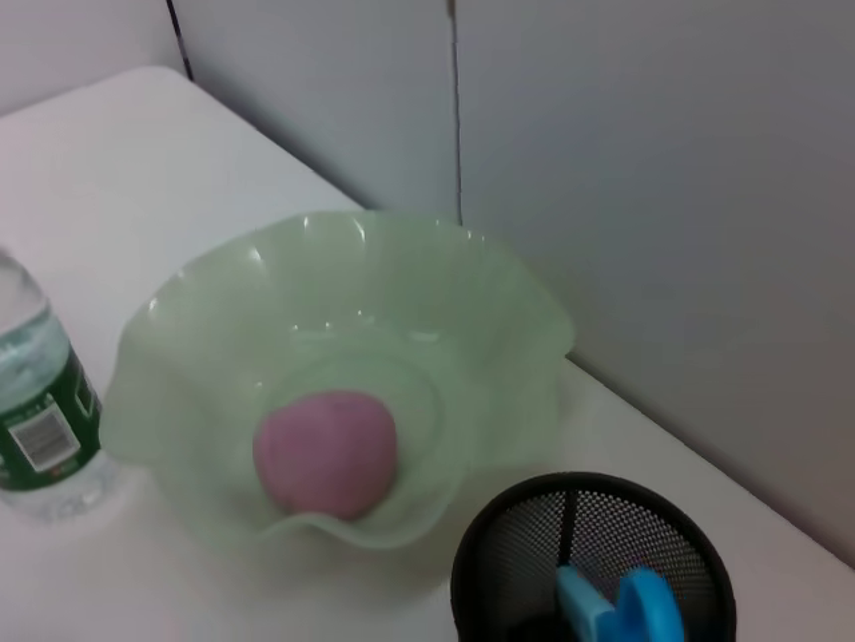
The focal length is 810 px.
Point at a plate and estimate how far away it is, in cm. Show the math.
Position in the image: (509, 321)
Opposite edges: (115, 363), (559, 393)
Span in the image = √((559 − 115)² + (393 − 363)²) = 445 px
Real span ≈ 21.0 cm
Distance from the camera = focal length × real span ÷ span in the image = 810 × 21.0 ÷ 445 = 38.2 cm
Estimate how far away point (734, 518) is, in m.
0.37
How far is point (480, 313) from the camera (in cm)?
43.4
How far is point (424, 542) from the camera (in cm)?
36.9
